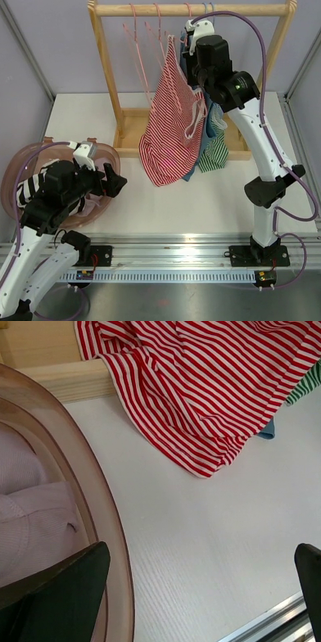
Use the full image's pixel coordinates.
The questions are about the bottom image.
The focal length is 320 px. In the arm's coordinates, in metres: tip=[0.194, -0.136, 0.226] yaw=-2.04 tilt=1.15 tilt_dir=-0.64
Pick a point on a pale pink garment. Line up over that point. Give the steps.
Pale pink garment: at (2, 512)
Where the gripper would land: (133, 572)
Error right in the image ≈ -0.108 m
Error up in the image ≈ 0.031 m
Image right, in the arm's axes = (cos(yaw), sin(yaw)) = (cos(-2.04), sin(-2.04)) = (-0.452, -0.892)
Image up, in the arm's axes = (-sin(yaw), cos(yaw)) = (0.892, -0.452)
Move = error right · image right + error up · image up = -0.108 · (-0.452, -0.892) + 0.031 · (0.892, -0.452) = (0.076, 0.082) m
New position = tip + move = (0.194, -0.136) + (0.076, 0.082) = (0.270, -0.054) m
Length of the move = √(0.076² + 0.082²) = 0.112 m
Lined up already (within 0.02 m)? 0.112 ≥ 0.02, so no
